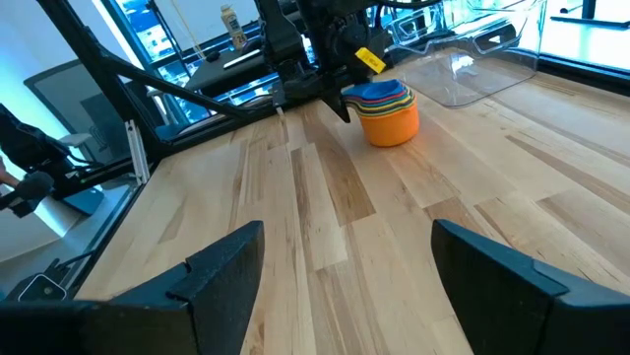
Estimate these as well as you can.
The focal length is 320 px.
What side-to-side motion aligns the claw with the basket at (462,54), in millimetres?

right by 189

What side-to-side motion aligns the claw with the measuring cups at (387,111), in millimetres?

right by 76

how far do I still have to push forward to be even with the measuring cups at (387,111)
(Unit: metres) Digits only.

0.33

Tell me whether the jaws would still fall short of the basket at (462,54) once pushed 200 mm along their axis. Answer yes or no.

yes

